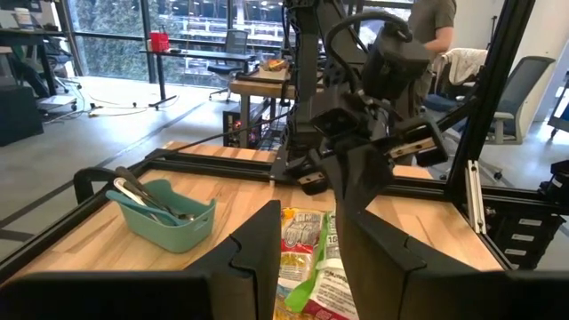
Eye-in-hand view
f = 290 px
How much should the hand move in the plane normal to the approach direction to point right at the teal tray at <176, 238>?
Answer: left by 17.6 cm; down by 19.8 cm
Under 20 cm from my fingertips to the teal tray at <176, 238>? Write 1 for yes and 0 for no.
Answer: 0
